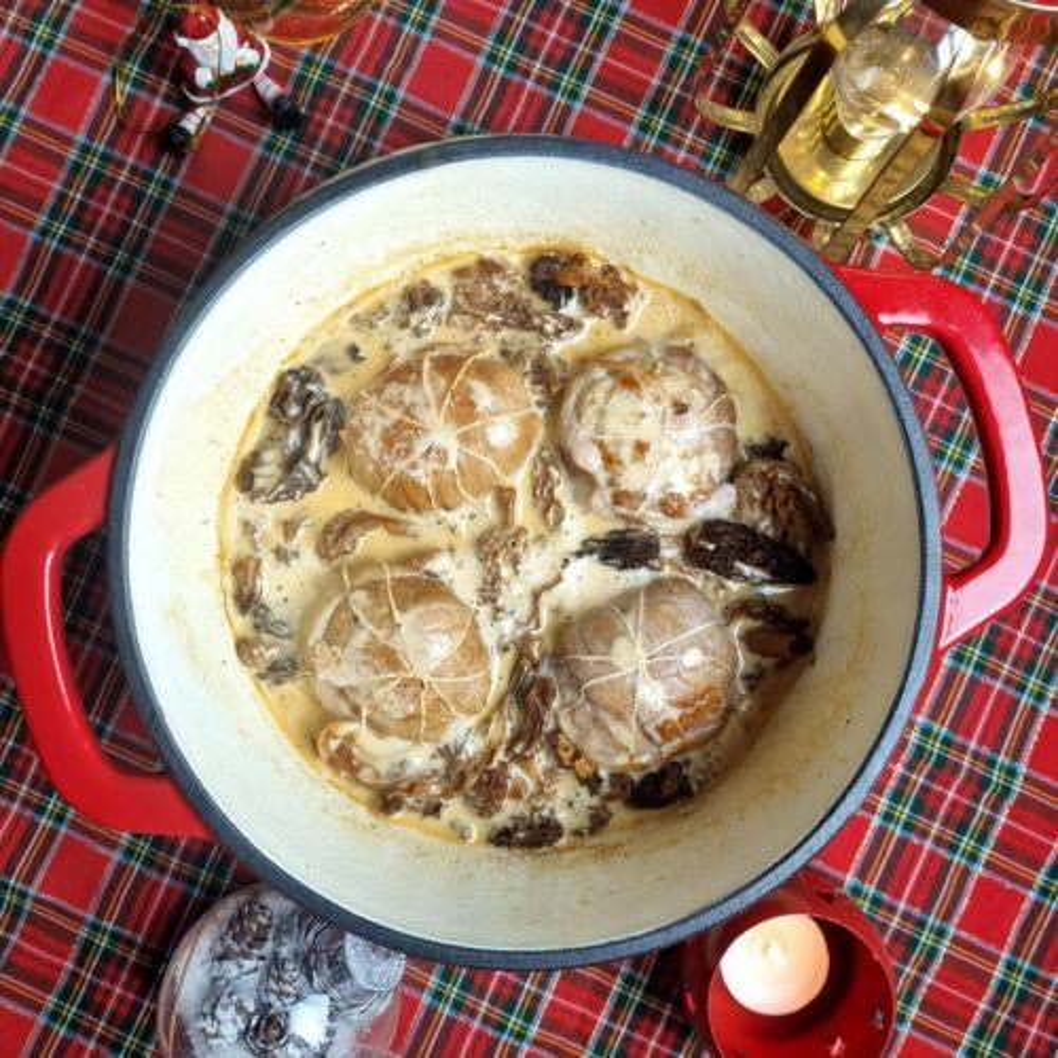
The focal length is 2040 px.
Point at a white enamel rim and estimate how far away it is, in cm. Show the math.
Pixel: (788, 754)
Edge pixels: (274, 881), (813, 259)
Apparent size = √((813 - 274)² + (881 - 259)²) = 823 px
True size ≈ 26.8 cm
Depth = focal length · true size / apparent size = 2040 · 26.8 / 823 = 66.4 cm
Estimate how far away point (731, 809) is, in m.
0.702
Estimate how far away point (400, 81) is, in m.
0.708
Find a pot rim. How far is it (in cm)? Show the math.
Pixel: (532, 153)
Edge pixels: (195, 293), (862, 800)
Apparent size = √((862 - 195)² + (800 - 293)²) = 838 px
True size ≈ 25.5 cm
Depth = focal length · true size / apparent size = 2040 · 25.5 / 838 = 62.1 cm
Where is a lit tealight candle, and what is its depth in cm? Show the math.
Pixel: (777, 965)
Edge pixels: (731, 991), (824, 938)
Apparent size = √((824 - 731)² + (991 - 938)²) = 107 px
True size ≈ 3.7 cm
Depth = focal length · true size / apparent size = 2040 · 3.7 / 107 = 70.5 cm
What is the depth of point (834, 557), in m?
0.706
